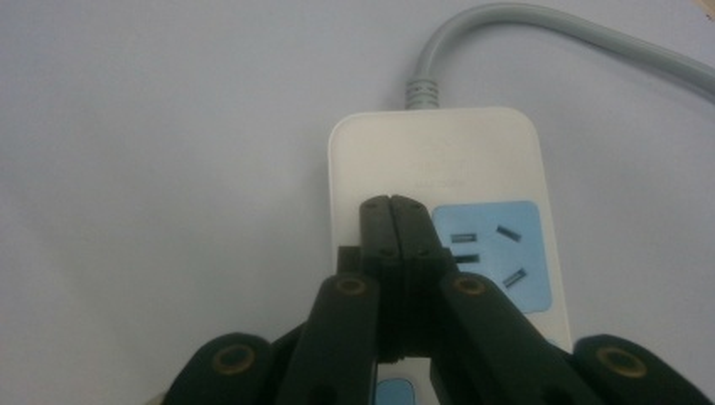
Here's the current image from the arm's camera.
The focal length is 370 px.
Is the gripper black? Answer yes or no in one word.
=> Yes
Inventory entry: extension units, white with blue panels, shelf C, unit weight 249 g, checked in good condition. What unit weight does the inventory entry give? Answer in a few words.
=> 249 g
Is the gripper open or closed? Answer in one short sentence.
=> The gripper is closed.
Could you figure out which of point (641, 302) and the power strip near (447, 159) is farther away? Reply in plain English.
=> Point (641, 302) lies farther out.
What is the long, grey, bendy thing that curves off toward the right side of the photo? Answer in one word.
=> Cord
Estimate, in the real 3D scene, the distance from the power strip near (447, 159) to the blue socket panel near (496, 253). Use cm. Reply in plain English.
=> Best guess: 3.4 centimetres.
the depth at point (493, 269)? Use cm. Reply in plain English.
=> Depth: 11.3 centimetres.
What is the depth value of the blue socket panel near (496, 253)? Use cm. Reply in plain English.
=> Somewhere near 11.4 centimetres.
